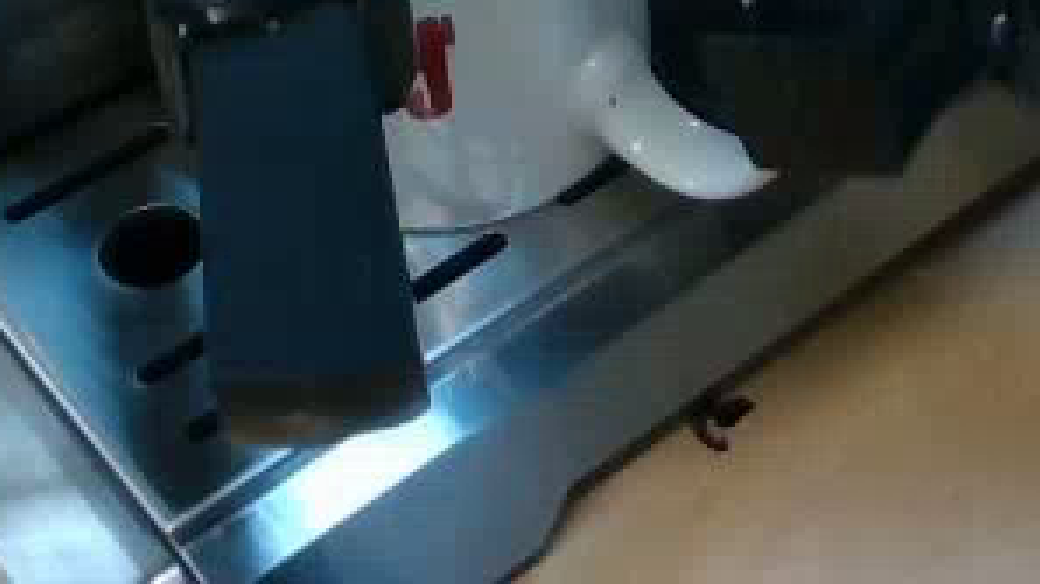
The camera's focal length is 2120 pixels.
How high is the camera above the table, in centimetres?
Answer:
35.7cm
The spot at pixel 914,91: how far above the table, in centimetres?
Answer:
18.5cm
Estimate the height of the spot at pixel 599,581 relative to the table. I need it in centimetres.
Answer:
0.0cm
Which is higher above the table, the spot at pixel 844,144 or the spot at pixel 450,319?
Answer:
the spot at pixel 844,144
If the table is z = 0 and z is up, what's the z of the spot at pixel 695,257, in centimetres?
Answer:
5.2cm
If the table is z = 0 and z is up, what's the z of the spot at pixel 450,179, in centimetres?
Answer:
7.0cm
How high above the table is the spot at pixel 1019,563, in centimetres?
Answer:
0.0cm
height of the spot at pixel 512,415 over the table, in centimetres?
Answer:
5.1cm
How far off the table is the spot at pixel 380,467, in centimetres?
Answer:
5.3cm
